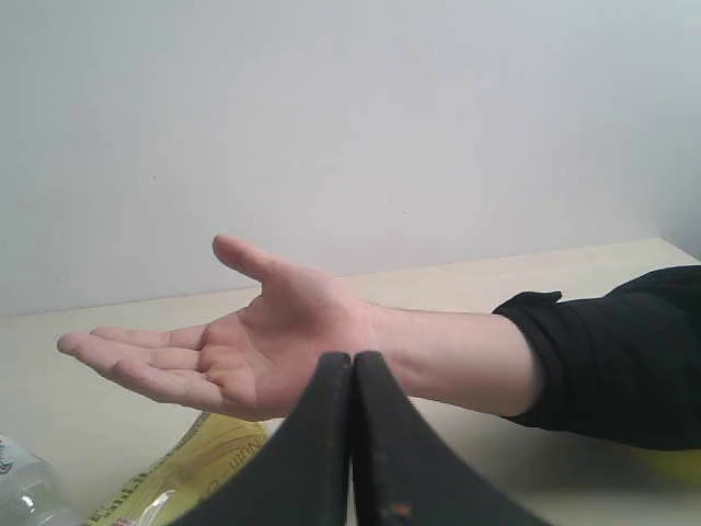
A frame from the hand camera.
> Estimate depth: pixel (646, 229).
The depth is 73.3 centimeters.
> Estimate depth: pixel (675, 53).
The depth is 62.9 centimeters.
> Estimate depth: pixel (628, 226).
The depth is 72.8 centimeters.
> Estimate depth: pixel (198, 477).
The depth is 34.0 centimeters.
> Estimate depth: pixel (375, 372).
The depth is 10.4 centimeters.
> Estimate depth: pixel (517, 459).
The depth is 40.9 centimeters.
